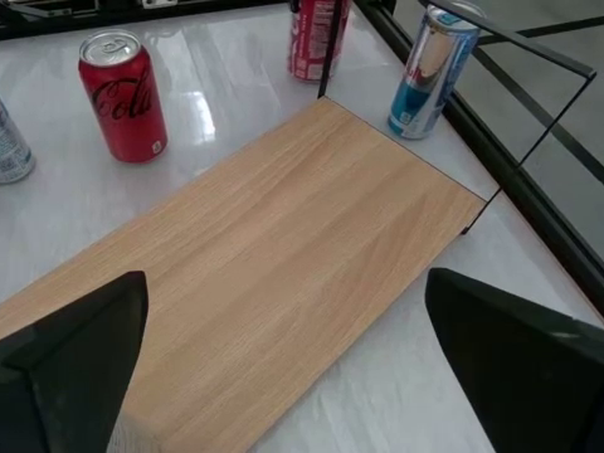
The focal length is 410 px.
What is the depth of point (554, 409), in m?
0.069
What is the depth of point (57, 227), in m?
0.405
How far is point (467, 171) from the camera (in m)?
0.449
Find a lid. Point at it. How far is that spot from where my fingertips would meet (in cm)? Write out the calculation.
Where the fingertips would meet: at (285, 296), depth ~ 10.9 cm
Lid: at (108, 48), depth ~ 35.9 cm
Forward = object depth - fingertip depth = 35.9 - 10.9 = 25.0 cm
Right of the fingertips ~ -13.2 cm
Down from the fingertips ~ -17.8 cm
Total distance = sqrt(forward**2 + right**2 + down**2) = sqrt(25.0**2 + (-13.2)**2 + (-17.8)**2) = 33.4 cm
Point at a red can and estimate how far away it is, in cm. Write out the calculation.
Location: (117, 77)
Edge pixels: (106, 30), (138, 161)
Size in the image = sqrt((138 - 106)**2 + (161 - 30)**2) = 135 px
Actual size ~ 12.8 cm
Depth = focal length * actual size / size in the image = 410 * 12.8 / 135 = 38.9 cm
